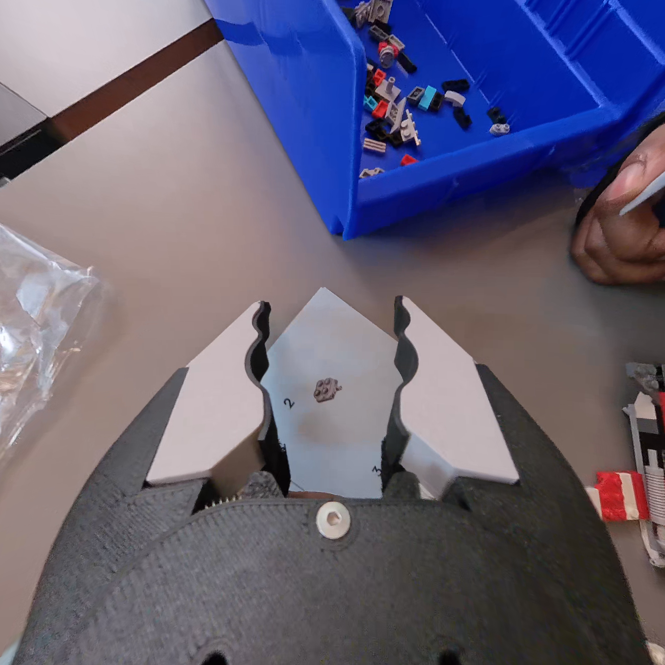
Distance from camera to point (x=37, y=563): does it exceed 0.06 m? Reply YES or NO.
YES
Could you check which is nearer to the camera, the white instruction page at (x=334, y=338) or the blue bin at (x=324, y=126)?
the blue bin
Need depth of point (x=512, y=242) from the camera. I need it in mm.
204 mm
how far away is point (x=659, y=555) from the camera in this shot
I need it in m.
0.155 m
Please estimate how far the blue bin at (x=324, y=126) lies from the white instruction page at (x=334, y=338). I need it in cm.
10.1 cm
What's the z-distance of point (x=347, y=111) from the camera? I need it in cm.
9.5 cm
